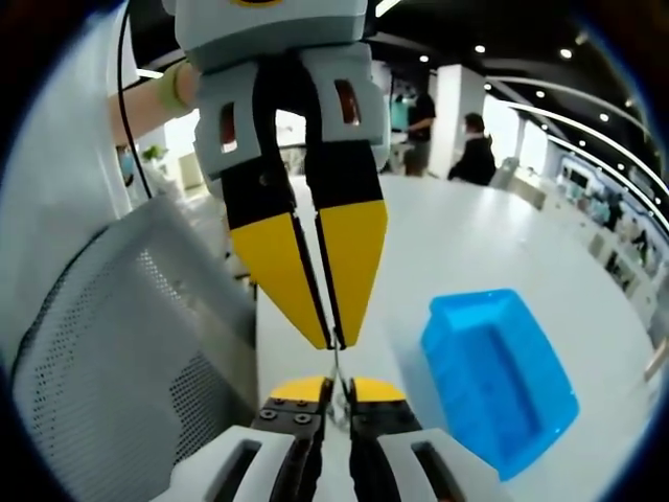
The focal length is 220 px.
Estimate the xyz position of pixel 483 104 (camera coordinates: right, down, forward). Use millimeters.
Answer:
(2707, -3037, 2577)

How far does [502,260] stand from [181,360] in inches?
20.12

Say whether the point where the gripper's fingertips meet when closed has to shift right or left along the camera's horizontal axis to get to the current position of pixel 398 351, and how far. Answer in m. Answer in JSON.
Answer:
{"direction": "right", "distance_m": 0.056}

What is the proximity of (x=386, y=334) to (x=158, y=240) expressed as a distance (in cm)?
24.1

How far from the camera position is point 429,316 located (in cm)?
23.9

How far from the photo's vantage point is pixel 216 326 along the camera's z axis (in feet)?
0.664

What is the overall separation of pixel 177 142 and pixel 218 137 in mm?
4080

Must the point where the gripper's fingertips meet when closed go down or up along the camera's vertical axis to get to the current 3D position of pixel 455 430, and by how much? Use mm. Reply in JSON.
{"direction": "down", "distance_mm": 72}

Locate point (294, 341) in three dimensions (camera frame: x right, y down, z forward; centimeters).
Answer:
(-4.2, 7.3, 20.8)

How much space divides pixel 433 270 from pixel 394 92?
1975 millimetres

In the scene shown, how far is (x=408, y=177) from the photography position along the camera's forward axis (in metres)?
0.740

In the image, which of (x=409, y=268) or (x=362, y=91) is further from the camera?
(x=409, y=268)

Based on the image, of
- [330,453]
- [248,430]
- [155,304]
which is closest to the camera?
[248,430]

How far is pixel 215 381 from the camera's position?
169 mm

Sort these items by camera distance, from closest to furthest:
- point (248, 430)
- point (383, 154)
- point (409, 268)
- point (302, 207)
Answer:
1. point (248, 430)
2. point (383, 154)
3. point (409, 268)
4. point (302, 207)

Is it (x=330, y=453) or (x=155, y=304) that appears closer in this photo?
(x=330, y=453)

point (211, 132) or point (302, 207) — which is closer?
point (211, 132)

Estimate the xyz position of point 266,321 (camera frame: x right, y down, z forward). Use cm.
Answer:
(-7.6, 5.7, 22.4)

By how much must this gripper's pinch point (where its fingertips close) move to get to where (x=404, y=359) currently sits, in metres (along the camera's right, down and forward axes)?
(0.060, 0.027, 0.070)

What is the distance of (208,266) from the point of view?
0.189 m

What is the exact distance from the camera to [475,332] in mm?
214

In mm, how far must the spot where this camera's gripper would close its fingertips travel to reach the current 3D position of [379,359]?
83

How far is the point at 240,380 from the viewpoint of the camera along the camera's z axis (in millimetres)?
185

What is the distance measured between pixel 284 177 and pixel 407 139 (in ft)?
8.365

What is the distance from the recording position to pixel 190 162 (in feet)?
9.151

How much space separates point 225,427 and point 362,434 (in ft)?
0.535

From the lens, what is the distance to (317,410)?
2.66 inches
